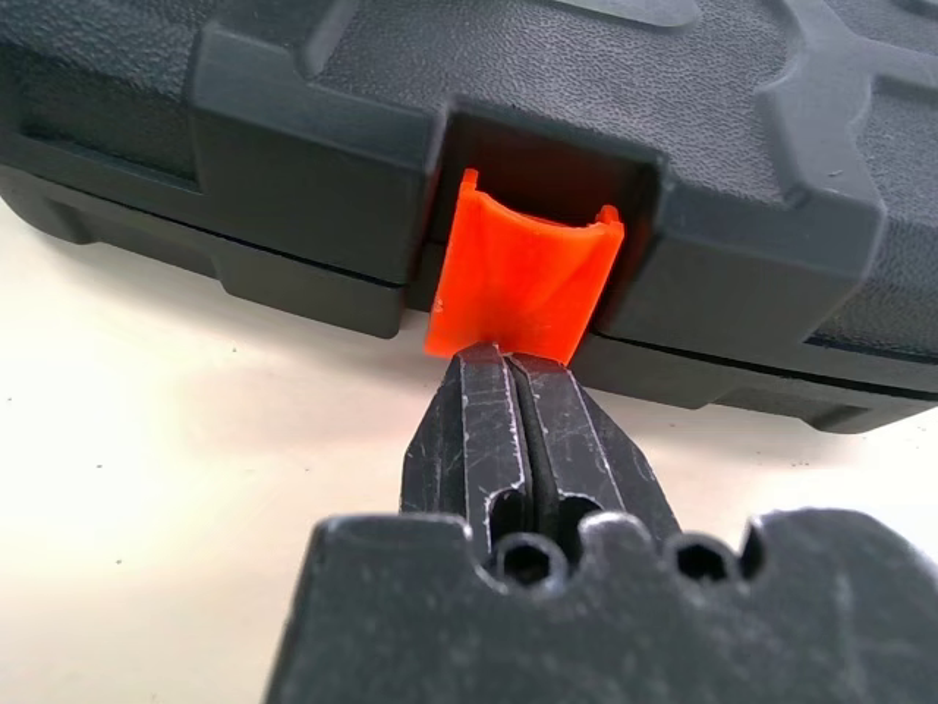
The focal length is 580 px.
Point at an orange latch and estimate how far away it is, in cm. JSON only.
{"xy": [522, 279], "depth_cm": 8.8}
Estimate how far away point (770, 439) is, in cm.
13.9
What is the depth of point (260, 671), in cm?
9.9
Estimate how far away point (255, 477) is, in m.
0.114
